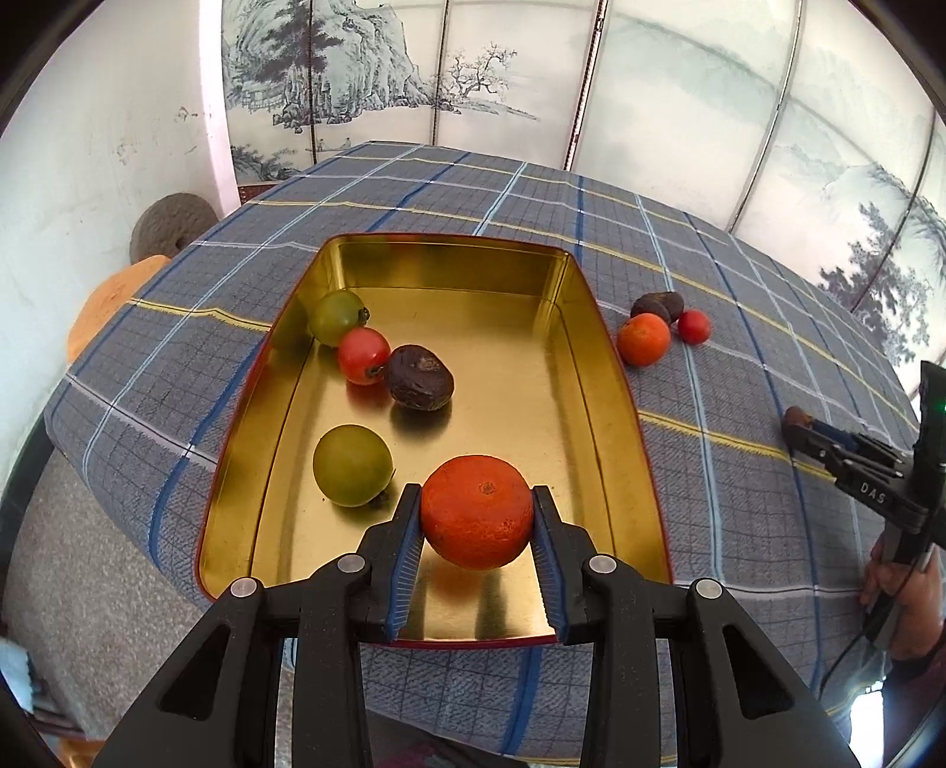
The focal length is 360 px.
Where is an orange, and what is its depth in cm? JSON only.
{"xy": [474, 500], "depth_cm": 9.9}
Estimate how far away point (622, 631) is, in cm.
5.3
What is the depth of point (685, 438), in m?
0.209
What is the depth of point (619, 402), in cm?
16.9
